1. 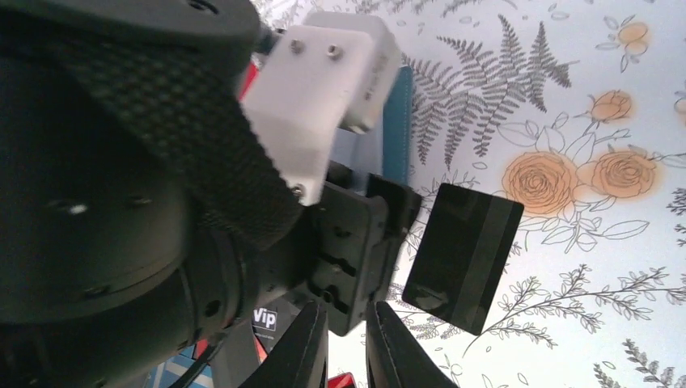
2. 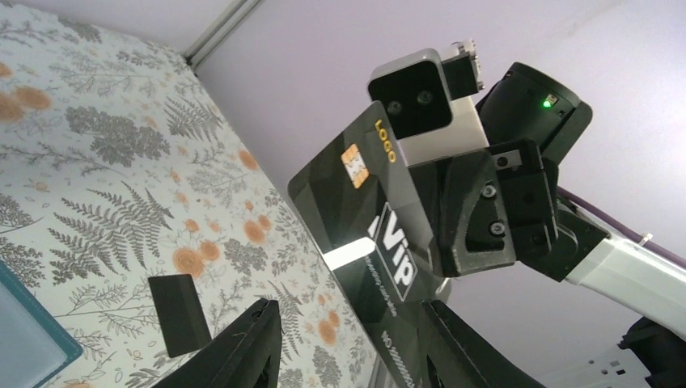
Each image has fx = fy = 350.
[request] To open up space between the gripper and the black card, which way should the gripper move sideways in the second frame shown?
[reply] Right
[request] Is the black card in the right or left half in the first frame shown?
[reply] Right
